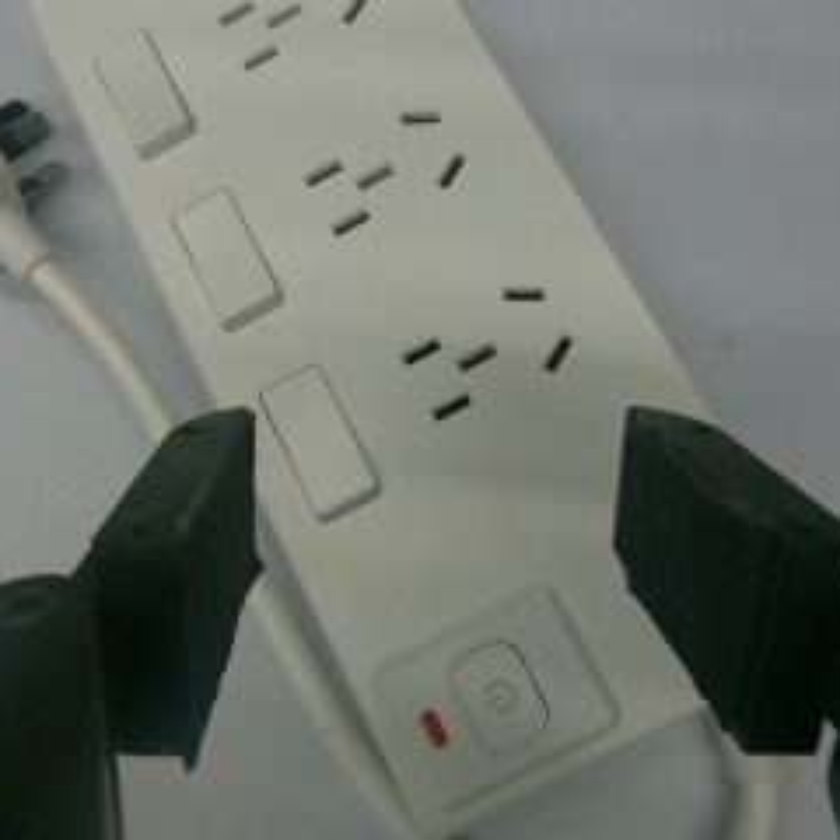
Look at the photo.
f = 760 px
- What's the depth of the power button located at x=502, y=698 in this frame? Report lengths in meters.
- around 0.138 meters
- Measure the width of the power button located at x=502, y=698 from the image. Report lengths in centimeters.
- around 1.3 centimeters
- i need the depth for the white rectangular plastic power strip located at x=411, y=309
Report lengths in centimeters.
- around 15.3 centimeters
